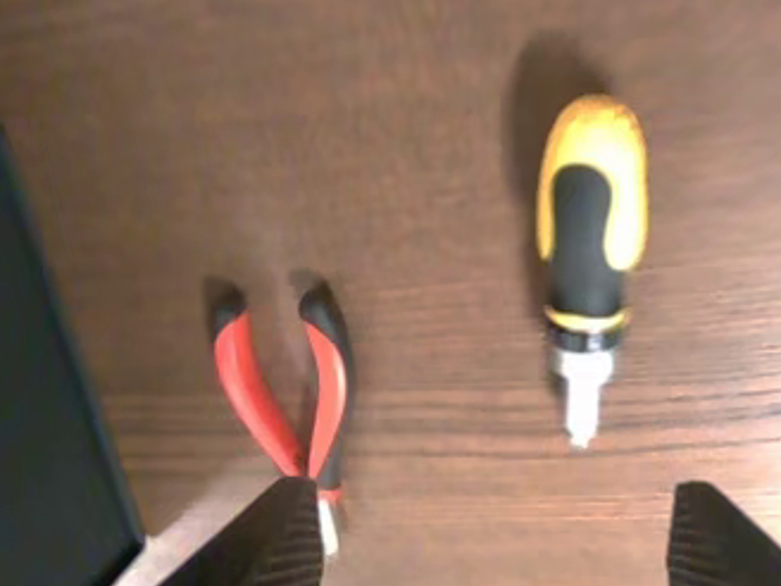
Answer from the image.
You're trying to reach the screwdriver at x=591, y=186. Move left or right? The screwdriver at x=591, y=186? right.
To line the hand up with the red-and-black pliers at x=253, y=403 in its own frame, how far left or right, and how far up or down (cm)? Go 8.8 centimetres left and 10.1 centimetres down.
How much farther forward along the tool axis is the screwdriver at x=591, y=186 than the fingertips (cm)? Something like 12.9 centimetres.
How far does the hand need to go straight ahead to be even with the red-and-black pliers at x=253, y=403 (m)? Estimated 0.157 metres.
